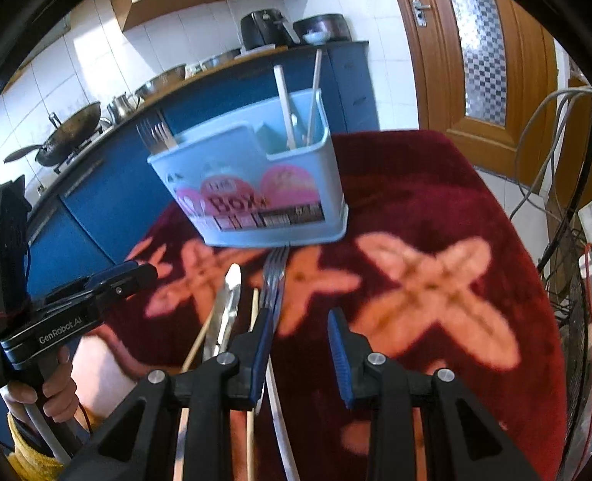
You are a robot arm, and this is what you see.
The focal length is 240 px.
Q1. Please report the distance between the lens and the fork near (275, 273).
A1. 22.1 cm

Q2. Of the two, the spot at pixel (423, 403) and the spot at pixel (332, 381), which is closest to the camera?
A2. the spot at pixel (423, 403)

Q3. Estimate the true distance between the fork near (275, 273) and the spot at pixel (452, 341).
A3. 16.4 cm

Q4. Camera distance of the spot at pixel (384, 316)?
A4. 16.1 cm

